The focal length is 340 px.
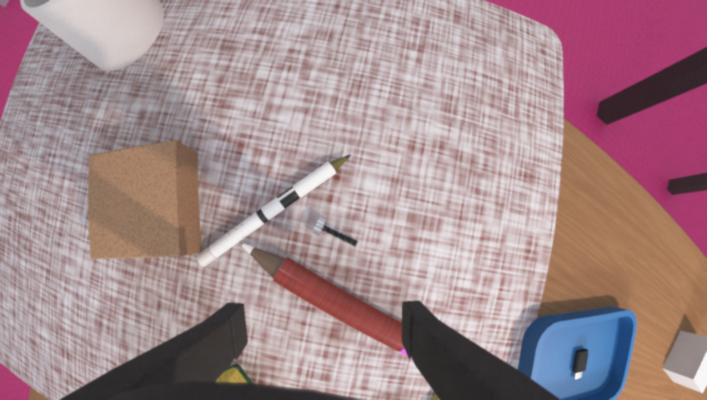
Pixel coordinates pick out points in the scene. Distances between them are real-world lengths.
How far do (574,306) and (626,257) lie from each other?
0.250ft

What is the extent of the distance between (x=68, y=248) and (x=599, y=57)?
2012mm

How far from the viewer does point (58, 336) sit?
193mm

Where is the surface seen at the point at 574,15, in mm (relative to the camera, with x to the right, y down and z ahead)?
(1159, -971, 1309)

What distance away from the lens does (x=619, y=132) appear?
4.141ft

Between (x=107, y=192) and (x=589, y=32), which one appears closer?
(x=107, y=192)

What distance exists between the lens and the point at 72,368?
0.627 feet

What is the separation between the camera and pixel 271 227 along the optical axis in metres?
0.214

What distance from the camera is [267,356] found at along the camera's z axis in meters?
0.206

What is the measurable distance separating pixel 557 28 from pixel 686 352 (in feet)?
5.296

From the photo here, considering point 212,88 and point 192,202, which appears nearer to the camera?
point 192,202

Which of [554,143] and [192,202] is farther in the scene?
[554,143]

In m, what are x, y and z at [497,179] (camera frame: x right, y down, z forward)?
(0.103, -0.015, 0.226)

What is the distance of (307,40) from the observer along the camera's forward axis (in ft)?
0.744

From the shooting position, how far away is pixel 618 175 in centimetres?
23.6

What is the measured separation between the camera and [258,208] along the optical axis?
0.214 metres

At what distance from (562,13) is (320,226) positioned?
5.998 ft
